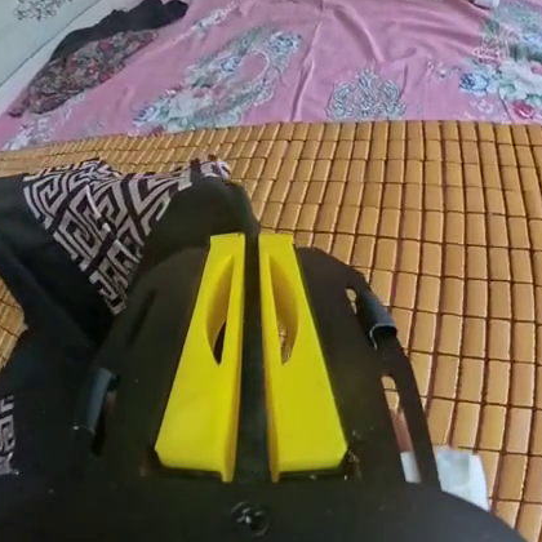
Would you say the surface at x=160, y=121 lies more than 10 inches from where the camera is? Yes.
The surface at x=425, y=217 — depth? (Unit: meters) Roughly 0.363 meters.
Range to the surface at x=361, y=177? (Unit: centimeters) Roughly 41.3 centimeters.
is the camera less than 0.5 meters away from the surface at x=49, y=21 No.
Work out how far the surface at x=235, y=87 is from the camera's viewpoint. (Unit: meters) Roughly 0.602 meters.
